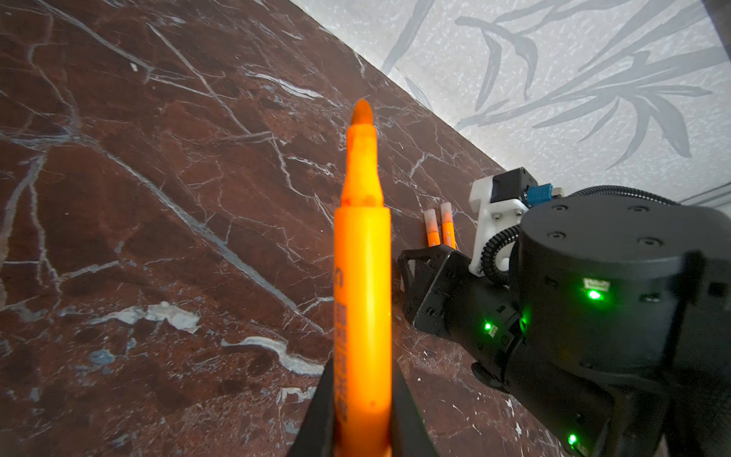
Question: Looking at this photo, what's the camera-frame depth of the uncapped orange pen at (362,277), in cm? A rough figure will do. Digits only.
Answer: 6

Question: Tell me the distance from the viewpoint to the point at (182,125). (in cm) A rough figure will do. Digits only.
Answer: 23

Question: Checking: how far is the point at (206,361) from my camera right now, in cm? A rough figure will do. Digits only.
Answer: 17

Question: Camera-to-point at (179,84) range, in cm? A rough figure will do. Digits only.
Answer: 25

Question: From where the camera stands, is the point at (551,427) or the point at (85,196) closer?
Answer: point at (551,427)

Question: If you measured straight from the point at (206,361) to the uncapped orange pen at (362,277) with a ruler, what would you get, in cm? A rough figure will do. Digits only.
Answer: 17

